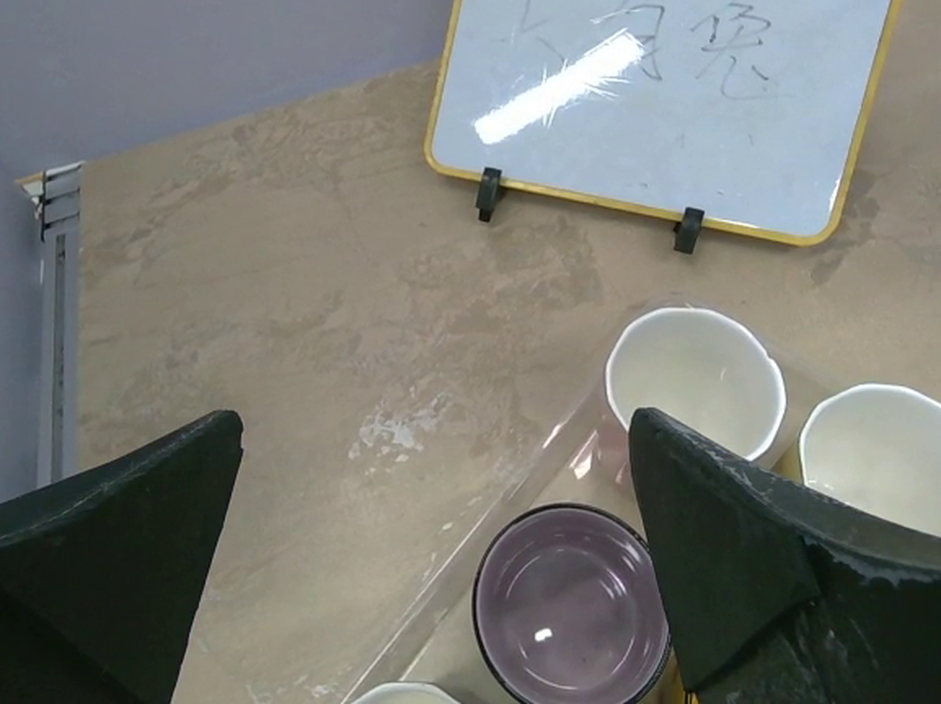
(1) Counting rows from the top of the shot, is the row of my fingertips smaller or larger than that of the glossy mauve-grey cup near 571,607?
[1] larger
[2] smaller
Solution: [2]
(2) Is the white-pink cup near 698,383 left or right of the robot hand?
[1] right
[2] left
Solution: [1]
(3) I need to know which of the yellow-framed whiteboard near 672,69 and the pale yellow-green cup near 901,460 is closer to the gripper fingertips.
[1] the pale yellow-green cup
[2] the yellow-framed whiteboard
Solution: [1]
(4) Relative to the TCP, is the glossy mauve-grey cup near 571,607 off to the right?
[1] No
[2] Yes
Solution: [2]
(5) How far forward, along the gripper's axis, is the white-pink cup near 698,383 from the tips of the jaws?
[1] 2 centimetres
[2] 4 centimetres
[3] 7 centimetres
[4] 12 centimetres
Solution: [4]
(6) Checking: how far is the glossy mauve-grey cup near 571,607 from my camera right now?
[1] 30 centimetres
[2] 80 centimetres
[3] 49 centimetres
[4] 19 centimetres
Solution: [1]
